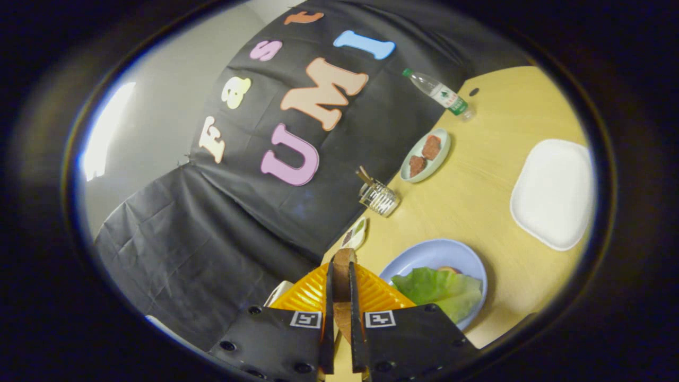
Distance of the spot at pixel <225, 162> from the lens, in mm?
About 968 millimeters.

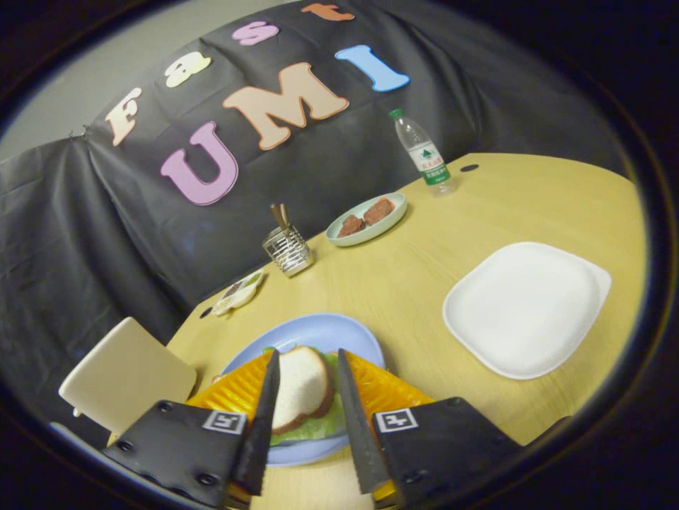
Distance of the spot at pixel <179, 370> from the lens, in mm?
About 256 millimeters.

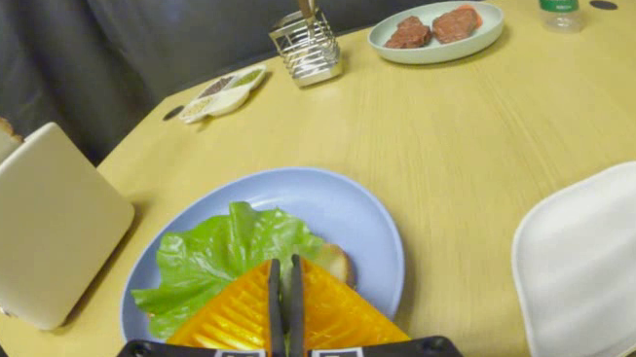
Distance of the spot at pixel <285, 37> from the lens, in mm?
About 434 millimeters.

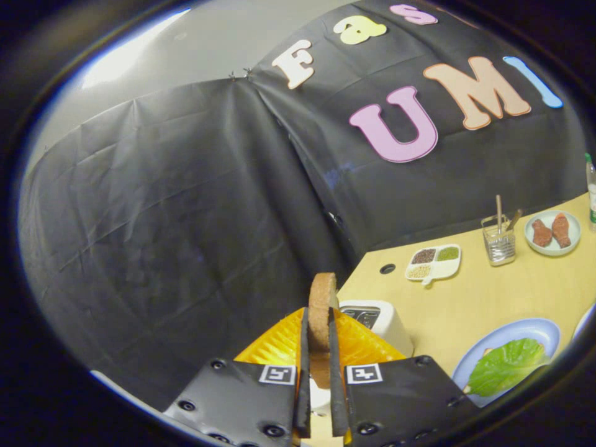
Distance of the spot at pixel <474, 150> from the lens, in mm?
About 477 millimeters.

